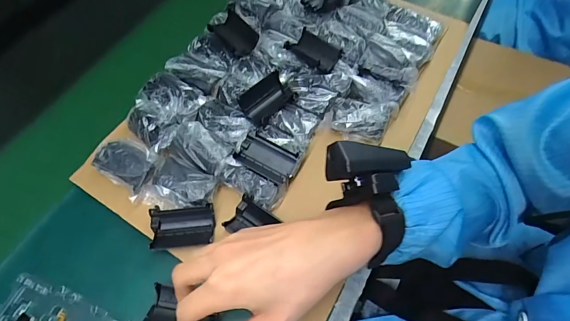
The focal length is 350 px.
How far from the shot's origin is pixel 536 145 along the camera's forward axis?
0.316 metres

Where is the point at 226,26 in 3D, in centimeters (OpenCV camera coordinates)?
(-8.7, -19.9, 51.6)

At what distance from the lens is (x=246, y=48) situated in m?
0.497

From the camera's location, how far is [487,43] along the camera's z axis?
0.821 metres

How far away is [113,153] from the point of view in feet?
1.365

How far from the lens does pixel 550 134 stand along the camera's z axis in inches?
12.51

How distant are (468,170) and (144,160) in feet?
1.136

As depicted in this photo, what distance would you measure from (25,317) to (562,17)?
1115 millimetres

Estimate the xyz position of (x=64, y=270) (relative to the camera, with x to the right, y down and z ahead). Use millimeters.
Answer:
(-242, 120, 379)

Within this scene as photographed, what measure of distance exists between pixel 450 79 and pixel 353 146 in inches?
12.45

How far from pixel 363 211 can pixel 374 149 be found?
0.053 meters

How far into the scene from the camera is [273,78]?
45.3 centimetres

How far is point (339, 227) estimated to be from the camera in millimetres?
274

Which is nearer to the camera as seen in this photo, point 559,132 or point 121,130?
point 559,132

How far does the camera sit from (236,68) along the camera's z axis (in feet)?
1.587

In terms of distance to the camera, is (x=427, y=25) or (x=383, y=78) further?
(x=427, y=25)

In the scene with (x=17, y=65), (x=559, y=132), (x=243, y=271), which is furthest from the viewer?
(x=17, y=65)

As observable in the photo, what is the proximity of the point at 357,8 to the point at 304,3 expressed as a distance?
83mm

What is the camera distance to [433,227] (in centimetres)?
27.8

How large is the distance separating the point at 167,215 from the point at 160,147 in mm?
85

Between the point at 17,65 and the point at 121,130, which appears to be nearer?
the point at 121,130

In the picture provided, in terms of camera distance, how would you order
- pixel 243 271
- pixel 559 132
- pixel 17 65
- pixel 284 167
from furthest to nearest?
pixel 17 65 > pixel 284 167 > pixel 559 132 > pixel 243 271

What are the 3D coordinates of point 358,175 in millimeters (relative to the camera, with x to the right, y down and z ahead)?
(58, 12, 275)
